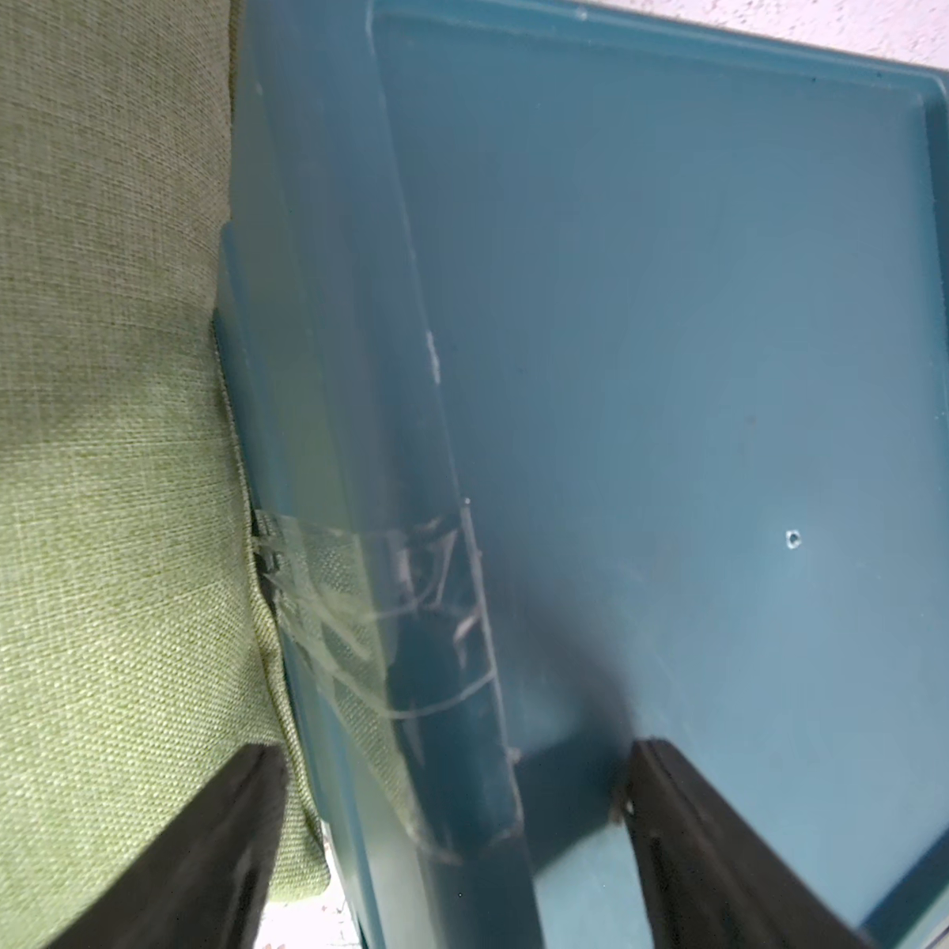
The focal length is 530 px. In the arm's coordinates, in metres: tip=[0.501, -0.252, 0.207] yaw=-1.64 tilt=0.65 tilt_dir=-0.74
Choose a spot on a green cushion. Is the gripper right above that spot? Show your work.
Green cushion: pixel (16, 663)
Where the gripper would land: (468, 770)
Offset right in the picture ≈ -0.087 m
Offset up in the picture ≈ 0.007 m
Picture right, in the arm's axes = (cos(yaw), sin(yaw)) = (cos(-1.64), sin(-1.64)) = (-0.069, -0.998)
Picture up, in the arm's axes = (-sin(yaw), cos(yaw)) = (0.998, -0.069)
Move = offset right × picture right + offset up × picture up = -0.087 × (-0.069, -0.998) + 0.007 × (0.998, -0.069) = (0.013, 0.086) m
Target = tip + move = (0.501, -0.252) + (0.013, 0.086) = (0.514, -0.166) m
Length of the move = √(0.013² + 0.086²) = 0.087 m
Lined up (within 0.02 m)? 0.087 ≥ 0.02, so no
